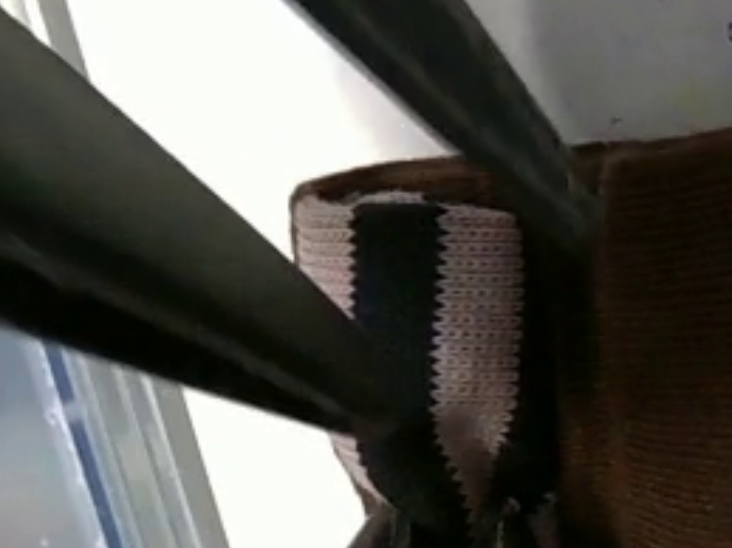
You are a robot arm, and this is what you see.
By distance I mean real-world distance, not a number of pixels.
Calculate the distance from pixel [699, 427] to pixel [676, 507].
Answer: Approx. 1 cm
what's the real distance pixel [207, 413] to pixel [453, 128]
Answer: Approx. 18 cm
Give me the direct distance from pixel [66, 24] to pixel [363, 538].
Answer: Approx. 18 cm
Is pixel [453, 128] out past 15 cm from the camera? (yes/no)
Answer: No
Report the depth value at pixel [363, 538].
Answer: Approx. 13 cm
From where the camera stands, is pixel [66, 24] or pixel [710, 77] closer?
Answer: Pixel [710, 77]
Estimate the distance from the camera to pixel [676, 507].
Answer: Approx. 11 cm
